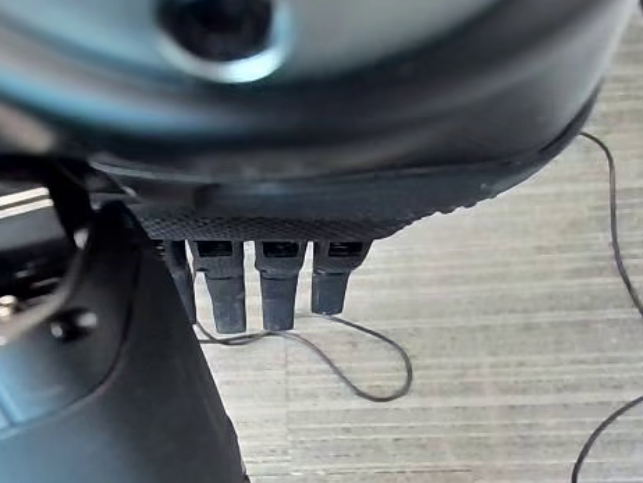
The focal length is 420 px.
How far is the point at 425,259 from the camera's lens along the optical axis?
660mm

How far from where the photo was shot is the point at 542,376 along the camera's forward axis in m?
0.61

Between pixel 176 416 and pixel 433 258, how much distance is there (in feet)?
2.06

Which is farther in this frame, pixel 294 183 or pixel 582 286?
pixel 582 286

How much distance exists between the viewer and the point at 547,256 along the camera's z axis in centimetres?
66.1

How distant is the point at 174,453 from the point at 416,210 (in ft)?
0.19

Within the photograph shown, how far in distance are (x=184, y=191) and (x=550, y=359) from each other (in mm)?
672

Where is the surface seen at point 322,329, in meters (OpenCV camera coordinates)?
(0.001, 0.134, 0.631)

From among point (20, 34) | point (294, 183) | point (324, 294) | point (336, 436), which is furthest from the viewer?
point (336, 436)

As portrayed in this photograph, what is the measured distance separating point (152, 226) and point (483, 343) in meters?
0.62

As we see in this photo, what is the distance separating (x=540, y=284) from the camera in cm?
64.7

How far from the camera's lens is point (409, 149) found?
6.5 centimetres

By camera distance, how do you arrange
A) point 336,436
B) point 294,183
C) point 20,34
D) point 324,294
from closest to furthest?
point 20,34 → point 294,183 → point 324,294 → point 336,436

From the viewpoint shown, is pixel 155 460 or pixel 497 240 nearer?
pixel 155 460

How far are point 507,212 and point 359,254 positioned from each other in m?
0.62

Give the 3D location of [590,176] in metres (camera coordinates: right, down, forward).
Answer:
(0.412, -0.097, 0.705)

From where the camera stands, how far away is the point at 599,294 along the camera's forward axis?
64.4 cm

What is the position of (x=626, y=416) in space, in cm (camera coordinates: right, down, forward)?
(41.5, 24.1, 59.0)

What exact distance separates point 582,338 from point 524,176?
0.66 meters

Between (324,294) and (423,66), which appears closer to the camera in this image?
(423,66)

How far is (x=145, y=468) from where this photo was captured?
5.7cm

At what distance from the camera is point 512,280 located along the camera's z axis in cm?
64.9

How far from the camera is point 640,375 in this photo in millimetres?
607
